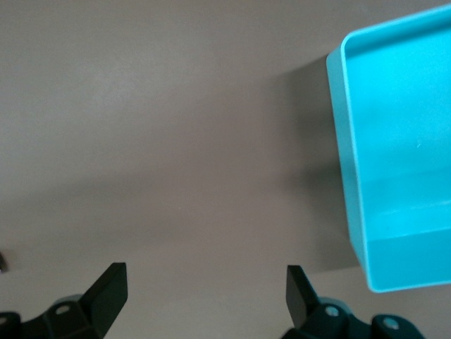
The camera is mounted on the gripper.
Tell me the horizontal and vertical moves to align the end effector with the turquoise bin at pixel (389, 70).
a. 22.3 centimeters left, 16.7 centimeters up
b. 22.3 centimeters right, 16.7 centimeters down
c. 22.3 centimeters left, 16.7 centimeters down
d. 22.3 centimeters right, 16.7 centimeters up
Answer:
d. 22.3 centimeters right, 16.7 centimeters up
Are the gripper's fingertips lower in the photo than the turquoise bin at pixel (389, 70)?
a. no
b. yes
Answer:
b. yes
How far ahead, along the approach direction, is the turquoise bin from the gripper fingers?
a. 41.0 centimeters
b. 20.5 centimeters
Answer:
b. 20.5 centimeters
